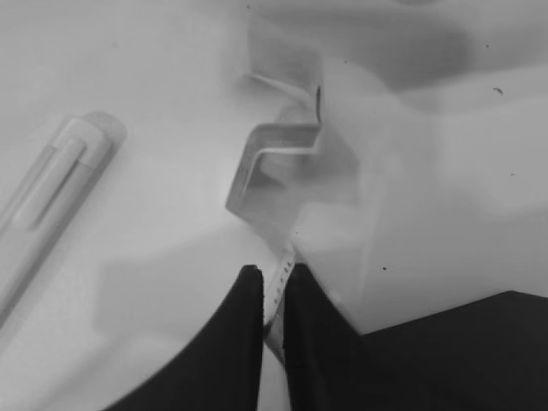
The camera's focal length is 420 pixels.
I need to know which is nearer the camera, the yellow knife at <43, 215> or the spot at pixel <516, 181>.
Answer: the yellow knife at <43, 215>
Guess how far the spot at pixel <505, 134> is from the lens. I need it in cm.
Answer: approx. 17.5cm
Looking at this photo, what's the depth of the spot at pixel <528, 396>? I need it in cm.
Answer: approx. 9.1cm
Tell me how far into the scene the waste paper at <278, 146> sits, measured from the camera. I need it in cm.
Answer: approx. 15.5cm
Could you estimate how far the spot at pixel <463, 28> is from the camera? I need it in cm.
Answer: approx. 17.7cm
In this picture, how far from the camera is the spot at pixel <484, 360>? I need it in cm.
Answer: approx. 11.2cm
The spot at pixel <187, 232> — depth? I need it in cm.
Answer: approx. 14.6cm
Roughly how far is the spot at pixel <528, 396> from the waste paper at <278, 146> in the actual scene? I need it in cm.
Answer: approx. 10.3cm
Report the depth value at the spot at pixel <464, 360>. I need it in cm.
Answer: approx. 11.5cm
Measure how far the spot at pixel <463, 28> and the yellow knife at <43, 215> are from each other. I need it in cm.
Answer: approx. 17.3cm
